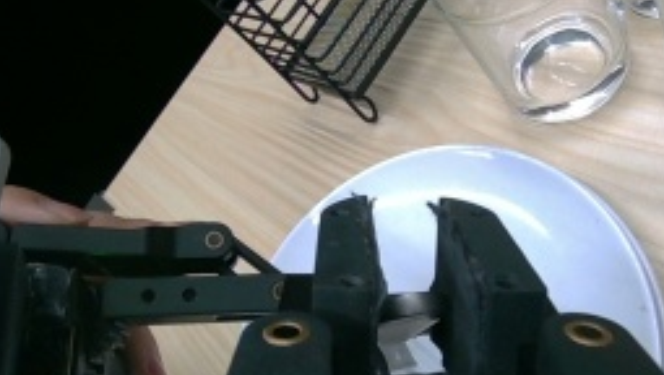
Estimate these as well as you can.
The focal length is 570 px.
The range from the camera to point x=529, y=121 is 291 millimeters.
Point x=613, y=131 sits 261 millimeters from the camera.
The camera sees point x=548, y=123 at a depth of 282 millimeters.
The camera sees point x=662, y=126 at a depth of 248 millimeters.
Relative to the camera, point x=589, y=157 sits at a depth of 262 millimeters.
